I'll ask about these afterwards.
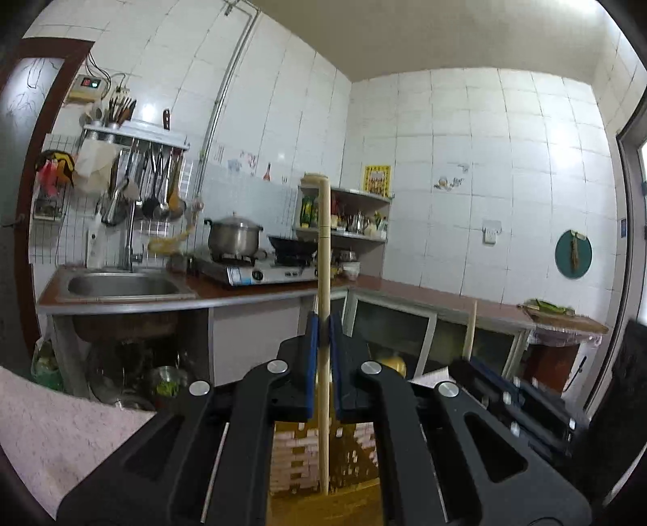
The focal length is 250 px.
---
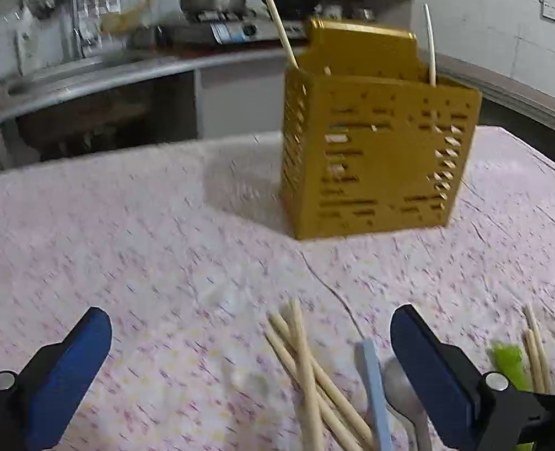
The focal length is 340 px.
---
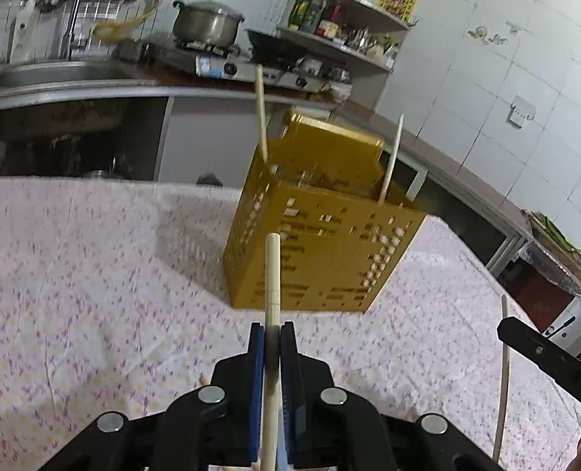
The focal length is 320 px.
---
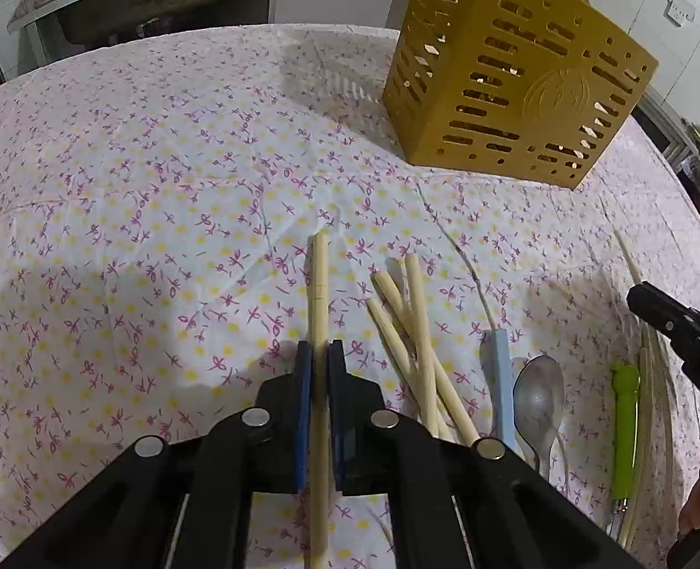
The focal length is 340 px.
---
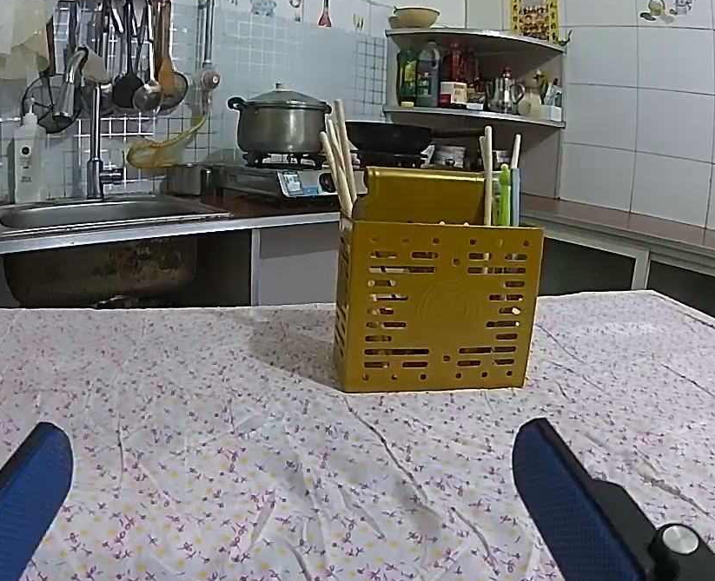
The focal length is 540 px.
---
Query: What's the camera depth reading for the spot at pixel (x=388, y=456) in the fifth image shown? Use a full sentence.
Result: The z-distance from the camera to the spot at pixel (x=388, y=456) in the fifth image shown is 31.3 cm.
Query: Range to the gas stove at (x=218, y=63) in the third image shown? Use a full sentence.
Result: The distance from the camera to the gas stove at (x=218, y=63) in the third image shown is 94.9 cm.
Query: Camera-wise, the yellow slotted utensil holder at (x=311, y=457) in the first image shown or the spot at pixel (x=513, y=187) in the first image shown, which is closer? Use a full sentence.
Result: Between the spot at pixel (x=513, y=187) in the first image shown and the yellow slotted utensil holder at (x=311, y=457) in the first image shown, the nearer to the camera turns out to be the yellow slotted utensil holder at (x=311, y=457) in the first image shown.
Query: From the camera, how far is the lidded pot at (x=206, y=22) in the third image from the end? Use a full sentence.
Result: The z-distance from the camera to the lidded pot at (x=206, y=22) in the third image from the end is 92.7 cm.
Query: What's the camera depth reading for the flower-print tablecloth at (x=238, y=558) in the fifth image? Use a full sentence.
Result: The flower-print tablecloth at (x=238, y=558) in the fifth image is at a depth of 21.9 cm.
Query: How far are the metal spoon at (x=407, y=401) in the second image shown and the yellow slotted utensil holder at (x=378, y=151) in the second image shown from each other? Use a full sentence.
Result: The 3D distance between the metal spoon at (x=407, y=401) in the second image shown and the yellow slotted utensil holder at (x=378, y=151) in the second image shown comes to 16.6 cm.
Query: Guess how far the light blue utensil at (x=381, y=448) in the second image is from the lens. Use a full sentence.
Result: The camera sees the light blue utensil at (x=381, y=448) in the second image at a depth of 13.5 cm.
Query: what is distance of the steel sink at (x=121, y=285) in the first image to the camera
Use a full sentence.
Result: The z-distance from the camera to the steel sink at (x=121, y=285) in the first image is 69.0 cm.
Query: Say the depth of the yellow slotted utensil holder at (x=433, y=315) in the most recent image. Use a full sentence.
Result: From where the picture was taken, the yellow slotted utensil holder at (x=433, y=315) in the most recent image is about 39.3 cm away.
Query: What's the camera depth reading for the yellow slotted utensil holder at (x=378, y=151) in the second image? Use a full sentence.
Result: The camera sees the yellow slotted utensil holder at (x=378, y=151) in the second image at a depth of 23.5 cm.
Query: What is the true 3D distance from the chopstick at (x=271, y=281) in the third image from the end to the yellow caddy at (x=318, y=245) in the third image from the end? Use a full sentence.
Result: The chopstick at (x=271, y=281) in the third image from the end and the yellow caddy at (x=318, y=245) in the third image from the end sit about 12.7 cm from each other.
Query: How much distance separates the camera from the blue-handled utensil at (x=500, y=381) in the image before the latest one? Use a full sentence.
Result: The camera is separated from the blue-handled utensil at (x=500, y=381) in the image before the latest one by 12.9 cm.
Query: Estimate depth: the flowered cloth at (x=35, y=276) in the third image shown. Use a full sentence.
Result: The flowered cloth at (x=35, y=276) in the third image shown is at a depth of 21.2 cm.
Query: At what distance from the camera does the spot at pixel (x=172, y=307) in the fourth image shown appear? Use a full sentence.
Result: The distance between the camera and the spot at pixel (x=172, y=307) in the fourth image shown comes out to 12.0 cm.
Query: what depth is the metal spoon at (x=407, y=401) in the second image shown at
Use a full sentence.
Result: From the look of it, the metal spoon at (x=407, y=401) in the second image shown is 15.5 cm from the camera.
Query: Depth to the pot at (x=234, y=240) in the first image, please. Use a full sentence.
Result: The pot at (x=234, y=240) in the first image sits 103.6 cm from the camera.
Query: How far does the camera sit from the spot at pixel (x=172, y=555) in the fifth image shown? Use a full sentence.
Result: The estimated depth of the spot at pixel (x=172, y=555) in the fifth image shown from the camera is 21.4 cm.
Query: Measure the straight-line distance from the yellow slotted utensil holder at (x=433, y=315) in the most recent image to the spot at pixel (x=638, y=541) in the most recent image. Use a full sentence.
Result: The actual distance between the yellow slotted utensil holder at (x=433, y=315) in the most recent image and the spot at pixel (x=638, y=541) in the most recent image is close to 32.3 cm.
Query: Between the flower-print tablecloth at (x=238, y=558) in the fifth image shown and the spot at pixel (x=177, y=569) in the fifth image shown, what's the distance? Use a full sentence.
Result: distance from the flower-print tablecloth at (x=238, y=558) in the fifth image shown to the spot at pixel (x=177, y=569) in the fifth image shown is roughly 2.8 cm
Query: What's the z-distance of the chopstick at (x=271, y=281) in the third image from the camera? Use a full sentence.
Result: From the look of it, the chopstick at (x=271, y=281) in the third image is 13.9 cm from the camera.
